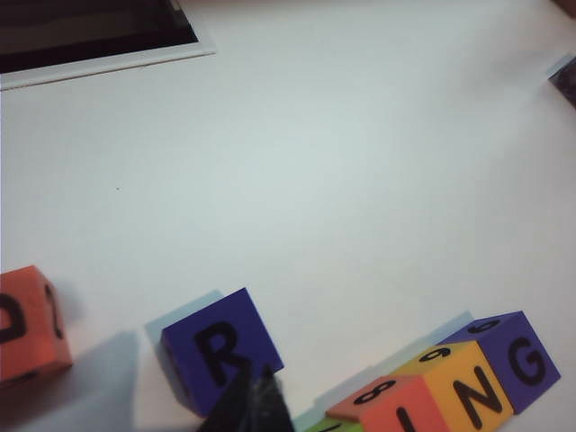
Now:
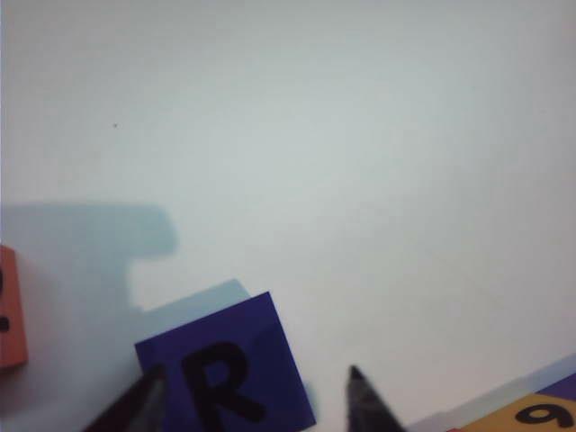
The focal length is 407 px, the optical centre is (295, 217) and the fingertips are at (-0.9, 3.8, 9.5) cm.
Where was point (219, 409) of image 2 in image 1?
[222, 364]
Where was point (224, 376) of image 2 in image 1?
[222, 343]
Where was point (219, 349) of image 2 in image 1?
[217, 327]
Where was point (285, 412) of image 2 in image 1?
[264, 361]
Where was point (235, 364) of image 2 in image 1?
[229, 335]
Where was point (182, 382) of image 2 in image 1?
[196, 349]
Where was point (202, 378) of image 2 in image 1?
[209, 346]
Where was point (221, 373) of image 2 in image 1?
[220, 341]
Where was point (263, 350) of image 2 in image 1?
[245, 324]
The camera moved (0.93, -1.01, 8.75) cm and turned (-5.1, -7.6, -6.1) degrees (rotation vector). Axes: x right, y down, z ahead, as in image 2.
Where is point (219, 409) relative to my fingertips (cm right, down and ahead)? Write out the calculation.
Same point in image 1: (222, 364)
Lens distortion: small
Corrected for the turn = (222, 364) rotated by (5.1, 7.6, 6.1) degrees = (265, 317)
Shift in y = 317 - 409 = -92 px
Pixels from centre = 317 - 217 = 100 px
Depth = (focal length * move down - pixels from centre * move ahead) / shift = (407 * (-1.01) - 100 * 8.75) / (-92) = (-411.07 - 875) / (-92) = -1286.07 / (-92) = 14.0 cm
Right of the camera = (x - centre x) * depth / focal length = (219 - 295) * 14.0 / 407 = -2.6 cm
Down from the camera = (y - centre y) * depth / focal length = (409 - 217) * 14.0 / 407 = 6.6 cm
From the fingertips = (right, down, depth) - fingertips = (-2.6, 6.6, 14.0) - (-0.9, 3.8, 9.5) = (-1.7, 2.8, 4.5) cm
If I closed now, would that point be between the fingertips? no
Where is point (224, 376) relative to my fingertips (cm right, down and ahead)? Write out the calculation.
Same point in image 1: (222, 343)
Lens distortion: small
Corrected for the turn = (222, 343) rotated by (5.1, 7.6, 6.1) degrees = (267, 297)
Shift in y = 297 - 376 = -79 px
Pixels from centre = 297 - 217 = 80 px
Depth = (focal length * move down - pixels from centre * move ahead) / shift = (407 * (-1.01) - 80 * 8.75) / (-79) = (-411.07 - 700) / (-79) = -1111.07 / (-79) = 14.1 cm
Right of the camera = (x - centre x) * depth / focal length = (224 - 295) * 14.1 / 407 = -2.5 cm
Down from the camera = (y - centre y) * depth / focal length = (376 - 217) * 14.1 / 407 = 5.5 cm
From the fingertips = (right, down, depth) - fingertips = (-2.5, 5.5, 14.1) - (-0.9, 3.8, 9.5) = (-1.6, 1.7, 4.6) cm
If I closed now, would that point be between the fingertips? no
